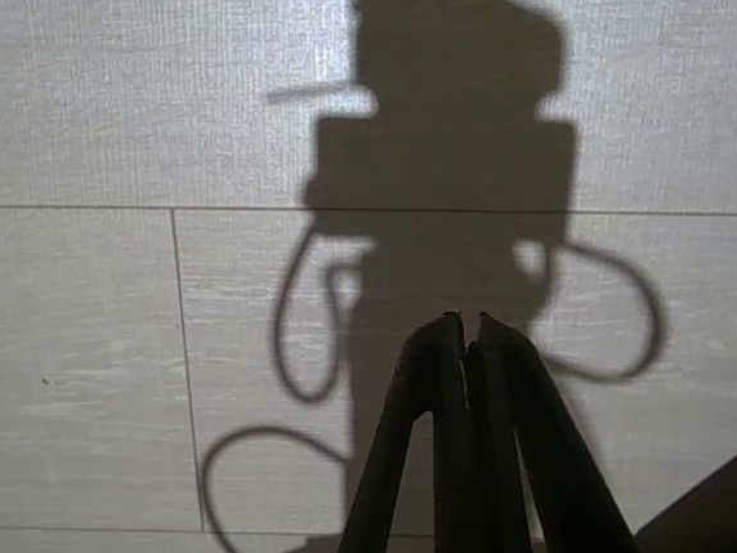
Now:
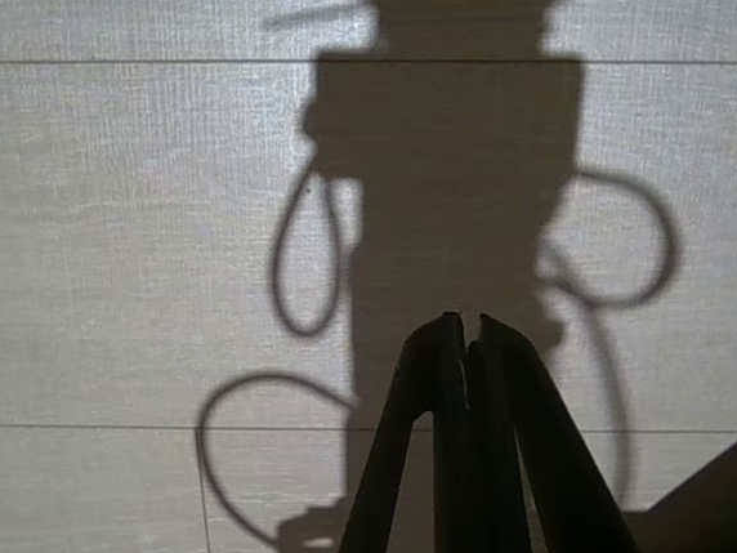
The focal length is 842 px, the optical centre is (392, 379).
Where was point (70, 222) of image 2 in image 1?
out of view
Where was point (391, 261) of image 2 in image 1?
[391, 1]
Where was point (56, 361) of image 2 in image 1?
[17, 126]
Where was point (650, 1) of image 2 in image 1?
out of view
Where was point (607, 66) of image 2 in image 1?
out of view
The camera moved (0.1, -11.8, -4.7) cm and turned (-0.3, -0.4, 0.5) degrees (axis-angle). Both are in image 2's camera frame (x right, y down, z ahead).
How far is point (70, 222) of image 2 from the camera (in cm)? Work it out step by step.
Same point in image 1: out of view, so can't triangulate
Depth ~ 43.6 cm
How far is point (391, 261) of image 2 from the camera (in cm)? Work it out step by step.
Same point in image 1: (391, 1)
Lens distortion: small
Corrected for the turn = (391, 1) rotated by (0.3, 0.4, -0.5) degrees = (394, -4)
Disparity in y = -4 - 261 = -265 px
Pixels from centre = -4 - 379 = -383 px
Depth = (focal length * move down - pixels from centre * move ahead) / disparity = (842 * (-11.8) - (-383) * (-4.7)) / (-265) = (-9935.6 - 1800.1) / (-265) = -11735.7 / (-265) = 44.3 cm
